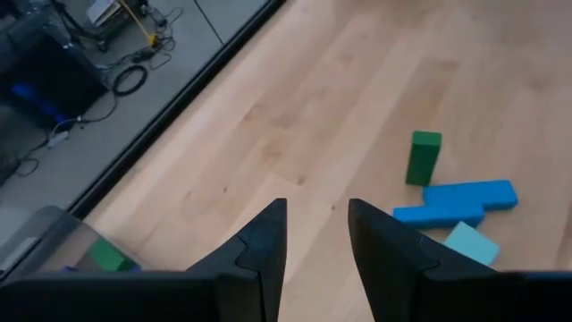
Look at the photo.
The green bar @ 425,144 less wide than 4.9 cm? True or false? true
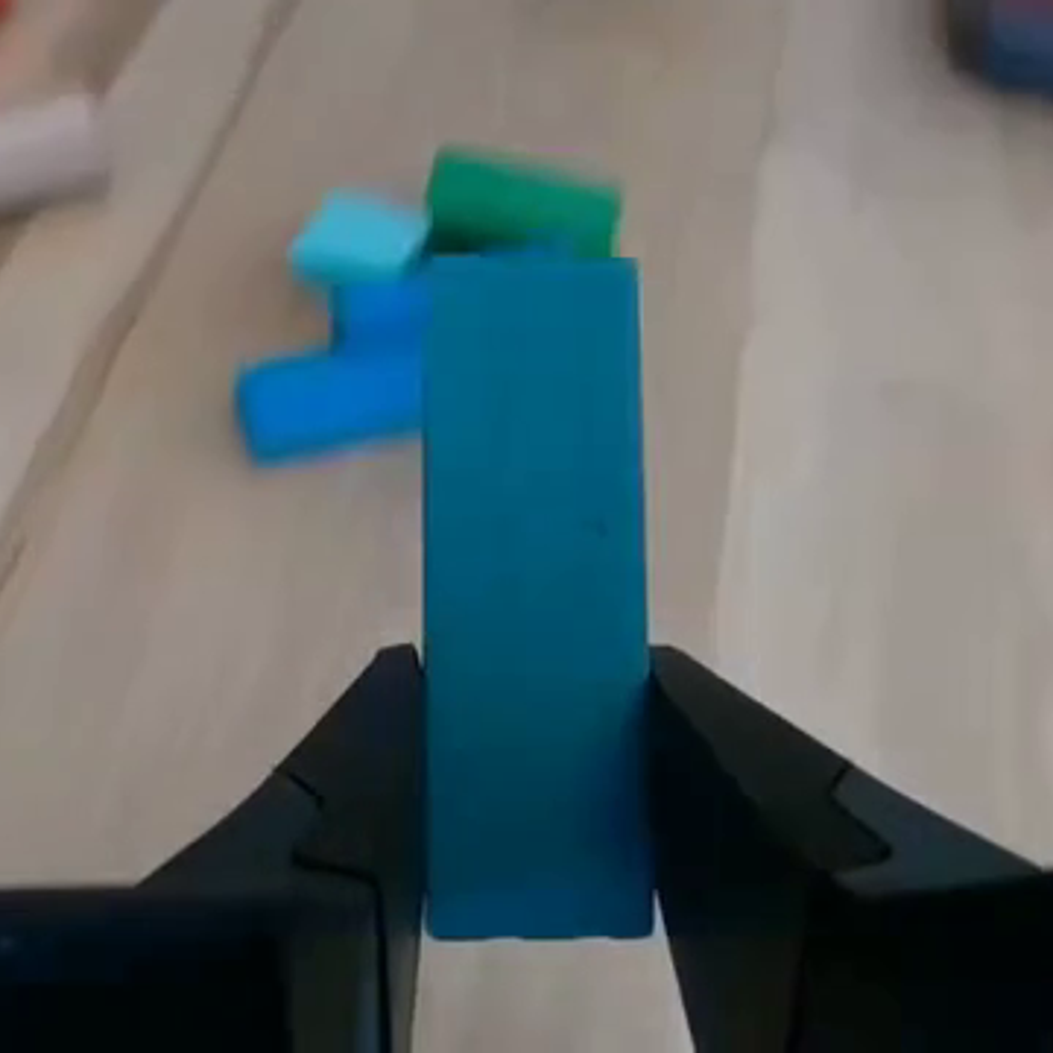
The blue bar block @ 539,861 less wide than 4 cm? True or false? true
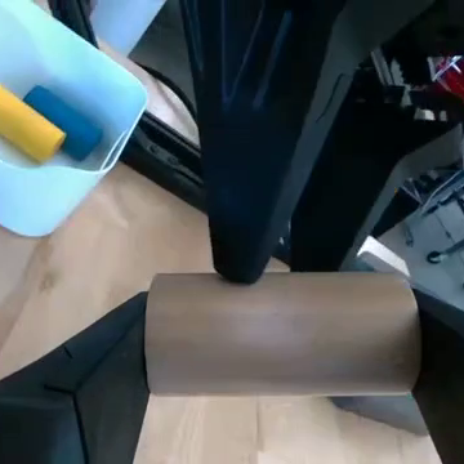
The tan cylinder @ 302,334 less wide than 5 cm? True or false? true
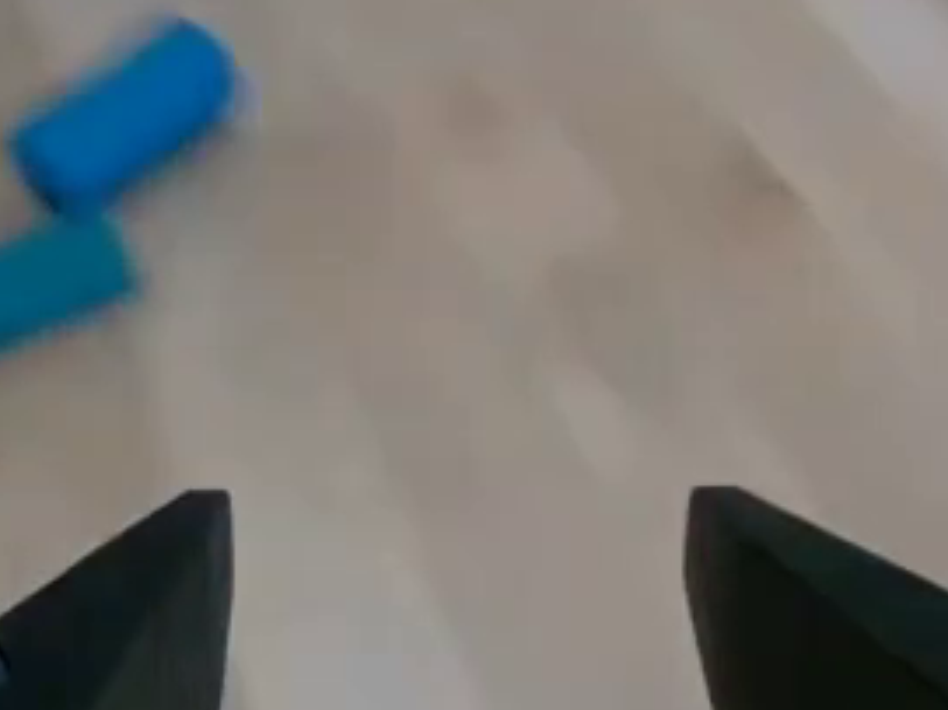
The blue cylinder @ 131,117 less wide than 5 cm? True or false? true
